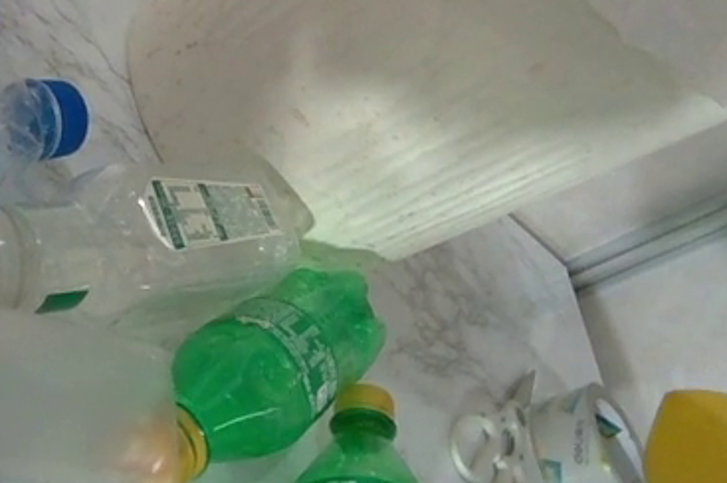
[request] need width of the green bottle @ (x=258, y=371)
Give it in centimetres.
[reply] About 5.8 centimetres.
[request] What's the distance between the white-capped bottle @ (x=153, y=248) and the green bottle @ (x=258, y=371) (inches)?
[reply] About 2.5 inches.
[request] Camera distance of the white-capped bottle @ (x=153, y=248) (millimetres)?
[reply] About 290 millimetres.
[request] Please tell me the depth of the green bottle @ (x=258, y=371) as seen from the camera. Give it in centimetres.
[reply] About 30.3 centimetres.
